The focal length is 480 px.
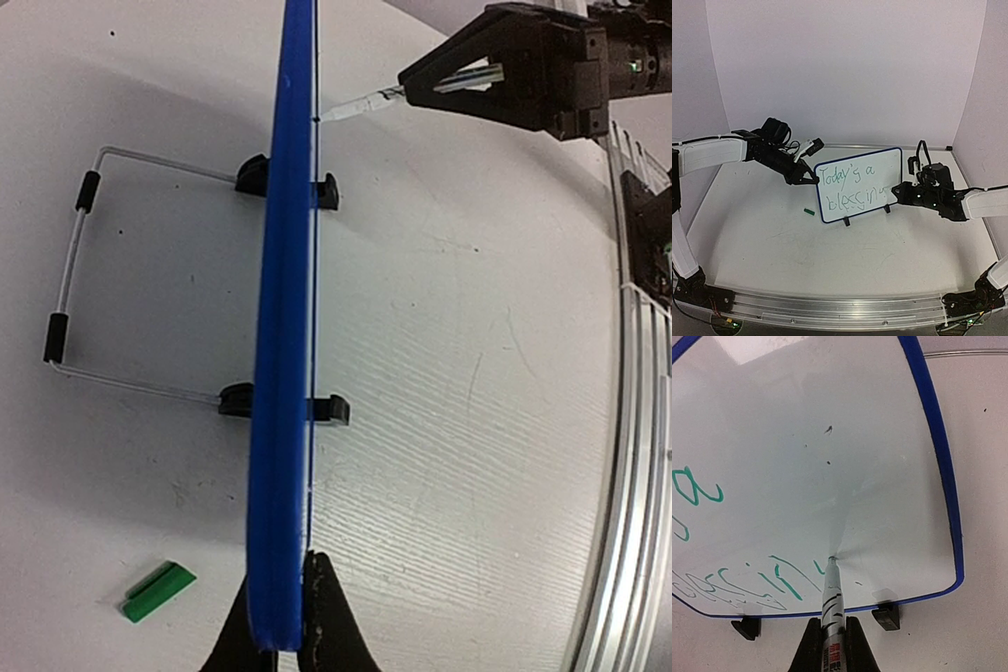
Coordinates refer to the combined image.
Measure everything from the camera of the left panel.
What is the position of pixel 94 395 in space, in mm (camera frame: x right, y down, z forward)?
(-132, 33, 237)

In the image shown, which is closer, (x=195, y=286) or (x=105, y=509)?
(x=105, y=509)

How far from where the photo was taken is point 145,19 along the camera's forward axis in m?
0.36

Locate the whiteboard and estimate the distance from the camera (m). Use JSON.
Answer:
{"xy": [284, 350], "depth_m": 0.054}

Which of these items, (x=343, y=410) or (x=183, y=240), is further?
(x=183, y=240)

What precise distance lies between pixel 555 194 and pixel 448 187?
15.9 cm

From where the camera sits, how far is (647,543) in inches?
13.20

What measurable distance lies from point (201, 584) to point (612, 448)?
0.35 meters

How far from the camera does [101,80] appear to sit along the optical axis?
1.028 feet

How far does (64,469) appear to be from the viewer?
0.710 feet

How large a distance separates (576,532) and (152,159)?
0.43 metres

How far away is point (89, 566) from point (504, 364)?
12.26 inches

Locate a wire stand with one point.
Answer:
(68, 267)

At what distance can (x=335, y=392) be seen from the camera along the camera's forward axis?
0.29 meters

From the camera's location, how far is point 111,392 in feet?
0.79

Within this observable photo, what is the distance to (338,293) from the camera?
0.32m

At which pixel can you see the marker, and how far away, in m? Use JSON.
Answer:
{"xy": [360, 103], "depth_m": 0.243}

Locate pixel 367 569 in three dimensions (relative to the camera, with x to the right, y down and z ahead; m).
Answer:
(0.021, 0.137, 0.259)

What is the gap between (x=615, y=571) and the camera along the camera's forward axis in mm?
315

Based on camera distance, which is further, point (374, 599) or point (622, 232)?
point (622, 232)
